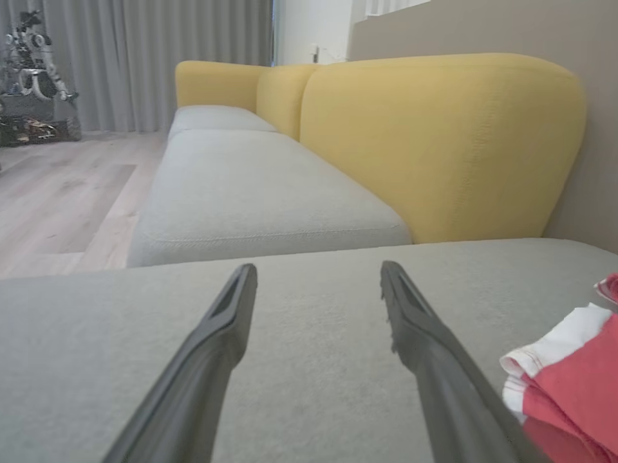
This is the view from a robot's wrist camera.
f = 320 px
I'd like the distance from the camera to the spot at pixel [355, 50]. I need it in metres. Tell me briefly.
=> About 1.649m.
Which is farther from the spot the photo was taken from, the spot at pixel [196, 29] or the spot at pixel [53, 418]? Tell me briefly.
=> That would be the spot at pixel [196, 29].
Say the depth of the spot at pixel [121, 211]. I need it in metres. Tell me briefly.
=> Close to 1.426m.
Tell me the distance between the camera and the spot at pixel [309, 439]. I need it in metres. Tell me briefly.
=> That's 0.193m.
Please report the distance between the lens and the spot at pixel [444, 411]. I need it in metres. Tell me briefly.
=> Depth: 0.061m.
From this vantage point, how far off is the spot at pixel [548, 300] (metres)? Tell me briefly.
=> Looks like 0.350m.
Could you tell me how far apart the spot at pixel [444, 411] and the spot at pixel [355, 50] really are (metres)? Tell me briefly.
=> I get 1.875m.
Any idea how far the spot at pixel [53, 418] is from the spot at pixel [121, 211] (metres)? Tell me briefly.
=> Roughly 1.418m in a straight line.
